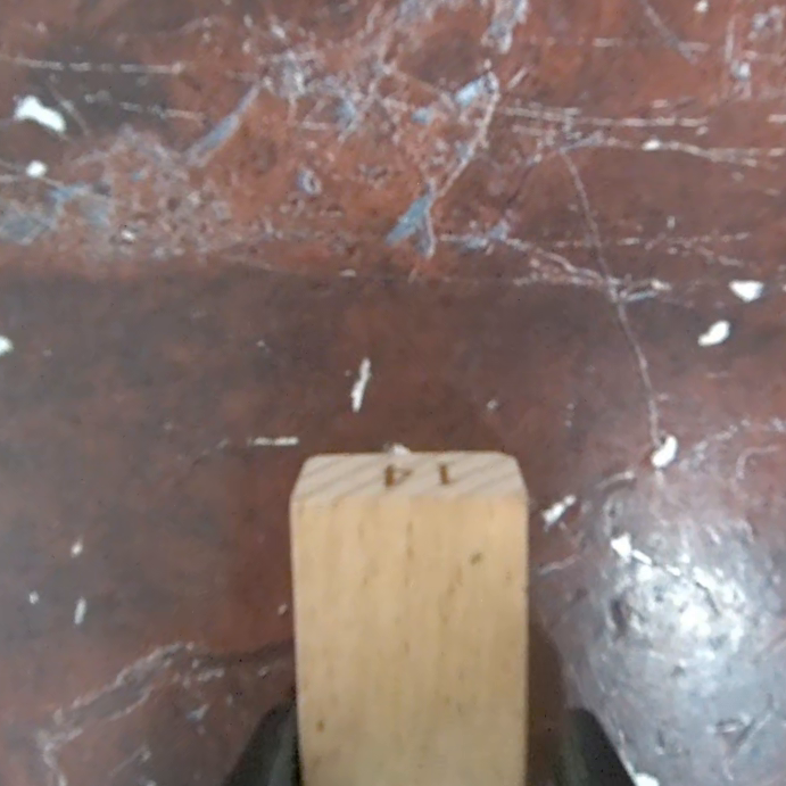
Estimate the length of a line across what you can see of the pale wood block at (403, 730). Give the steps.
True size ≈ 2.4 cm
Edges: (299, 730), (524, 730)
Apparent size = 524 − 299 = 225 px
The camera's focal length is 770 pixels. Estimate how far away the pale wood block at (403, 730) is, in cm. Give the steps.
Depth = focal length × true size / apparent size = 770 × 2.4 / 225 = 8.2 cm
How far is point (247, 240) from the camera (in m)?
0.089
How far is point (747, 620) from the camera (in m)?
0.098
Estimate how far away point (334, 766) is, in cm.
8.3
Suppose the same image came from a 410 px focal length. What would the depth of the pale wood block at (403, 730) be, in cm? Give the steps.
Depth = focal length × true size / apparent size = 410 × 2.4 / 225 = 4.4 cm
